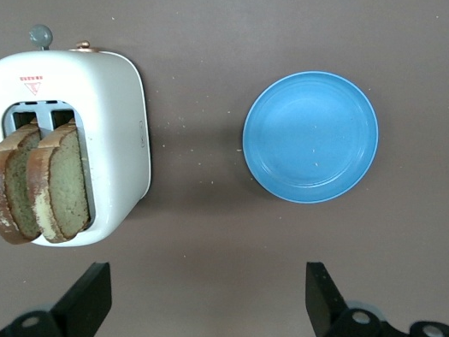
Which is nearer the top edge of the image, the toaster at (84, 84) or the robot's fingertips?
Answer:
the toaster at (84, 84)
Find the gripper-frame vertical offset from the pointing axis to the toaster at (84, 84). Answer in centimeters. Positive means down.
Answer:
-10.8
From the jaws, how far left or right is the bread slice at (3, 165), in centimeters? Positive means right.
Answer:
-19.2
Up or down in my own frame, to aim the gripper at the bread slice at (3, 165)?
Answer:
up
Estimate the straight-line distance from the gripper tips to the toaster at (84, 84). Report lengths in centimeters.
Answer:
25.3
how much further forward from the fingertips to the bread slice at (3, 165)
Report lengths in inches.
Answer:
5.2
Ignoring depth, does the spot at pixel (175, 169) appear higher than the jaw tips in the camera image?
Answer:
yes
